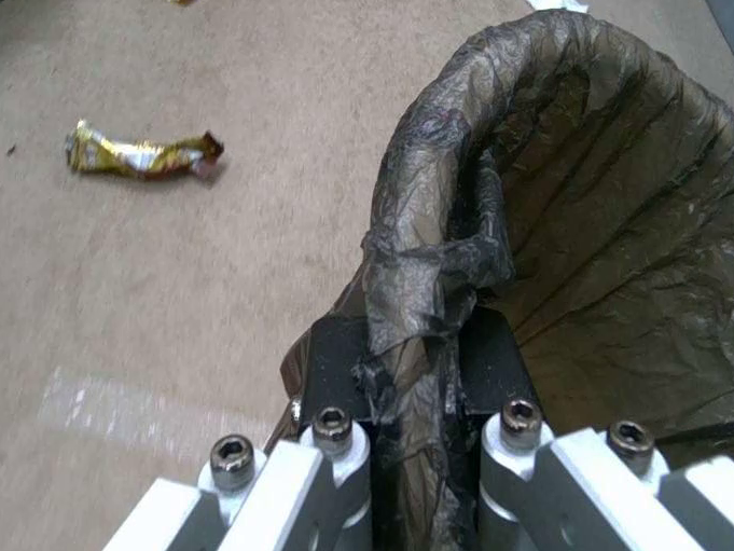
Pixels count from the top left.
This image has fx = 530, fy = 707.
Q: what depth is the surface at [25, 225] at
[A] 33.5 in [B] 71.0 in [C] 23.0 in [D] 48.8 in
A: [C] 23.0 in
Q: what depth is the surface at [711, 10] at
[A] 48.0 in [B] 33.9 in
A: [A] 48.0 in
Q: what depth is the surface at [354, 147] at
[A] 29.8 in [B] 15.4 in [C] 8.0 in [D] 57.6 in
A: [A] 29.8 in
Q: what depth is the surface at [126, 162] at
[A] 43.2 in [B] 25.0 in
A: [B] 25.0 in
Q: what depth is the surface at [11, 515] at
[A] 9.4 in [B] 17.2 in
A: [B] 17.2 in
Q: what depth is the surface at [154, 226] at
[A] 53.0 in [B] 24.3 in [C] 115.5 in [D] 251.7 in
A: [B] 24.3 in
